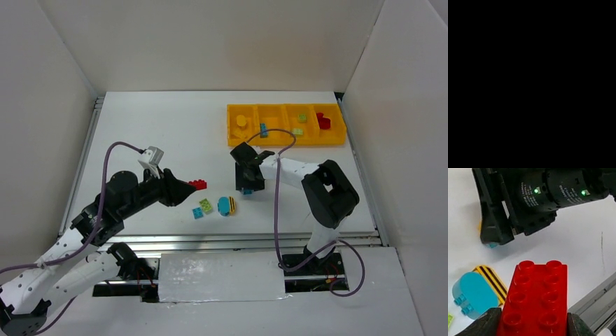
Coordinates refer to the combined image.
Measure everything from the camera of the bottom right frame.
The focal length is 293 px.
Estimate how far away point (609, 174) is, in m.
0.26
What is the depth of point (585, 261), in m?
0.55
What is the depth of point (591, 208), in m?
0.61
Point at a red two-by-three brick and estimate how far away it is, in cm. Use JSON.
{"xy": [533, 303], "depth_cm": 14.4}
